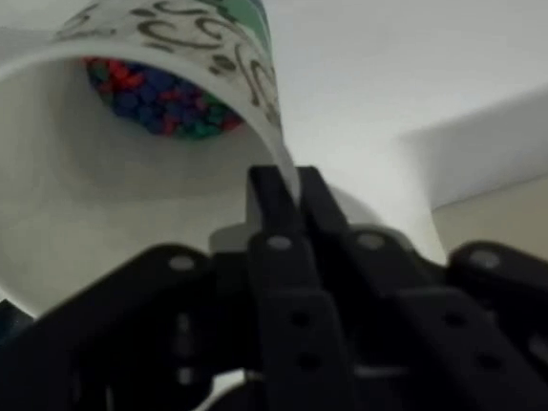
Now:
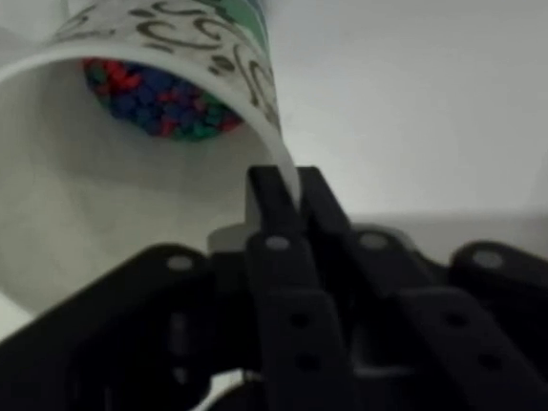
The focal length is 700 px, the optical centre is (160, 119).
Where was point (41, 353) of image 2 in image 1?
on the gripper
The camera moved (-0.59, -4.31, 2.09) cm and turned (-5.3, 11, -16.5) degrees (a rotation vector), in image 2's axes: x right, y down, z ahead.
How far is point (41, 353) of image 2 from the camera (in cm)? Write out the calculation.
Same point in image 1: it moves with the camera, so can't triangulate
Depth ≈ 9.7 cm
